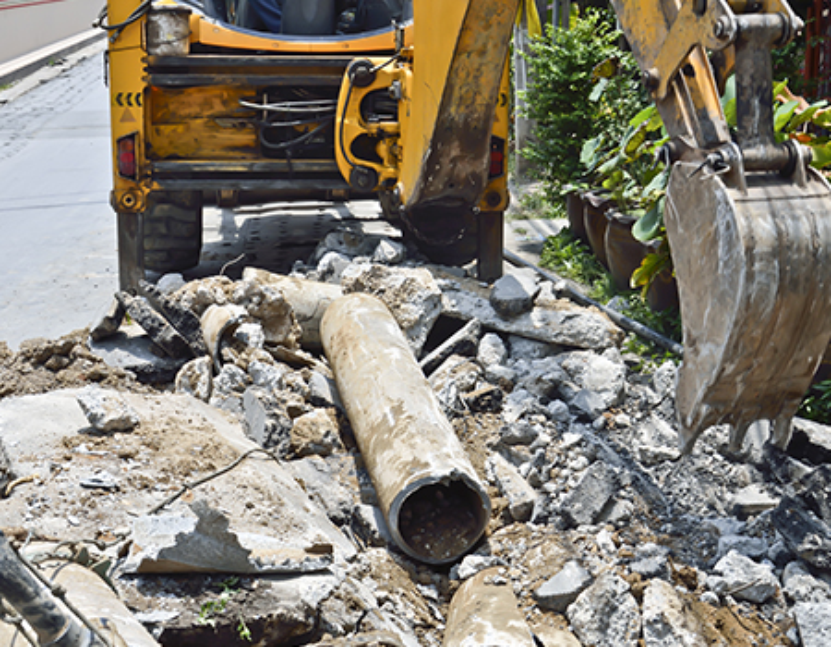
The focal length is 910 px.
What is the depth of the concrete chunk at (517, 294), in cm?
507.4
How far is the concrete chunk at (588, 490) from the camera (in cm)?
345.1
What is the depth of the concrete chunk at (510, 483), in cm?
363.9
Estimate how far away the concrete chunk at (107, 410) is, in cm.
360.5
